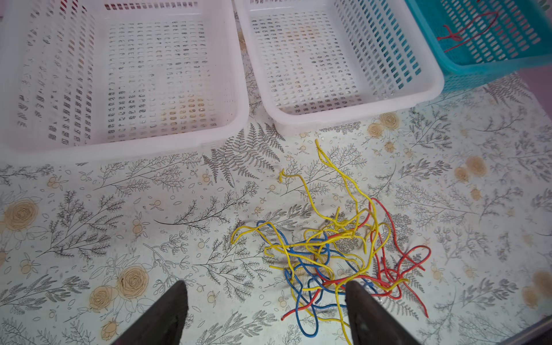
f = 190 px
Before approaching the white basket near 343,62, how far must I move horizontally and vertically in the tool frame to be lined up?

16.2 cm to the right / 11.4 cm up

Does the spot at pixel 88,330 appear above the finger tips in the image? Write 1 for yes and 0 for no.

0

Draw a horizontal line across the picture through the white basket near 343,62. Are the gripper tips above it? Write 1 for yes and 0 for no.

0

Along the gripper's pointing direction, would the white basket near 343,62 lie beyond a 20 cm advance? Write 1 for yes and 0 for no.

1

